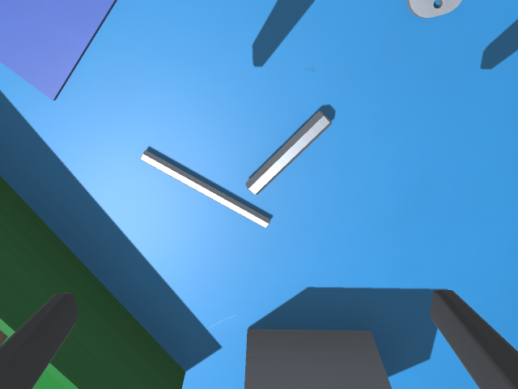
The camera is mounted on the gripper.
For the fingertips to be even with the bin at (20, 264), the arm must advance 8 cm.
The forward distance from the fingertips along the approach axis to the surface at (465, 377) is 12 cm.
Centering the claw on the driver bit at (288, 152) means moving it 2 cm to the right and 2 cm up.
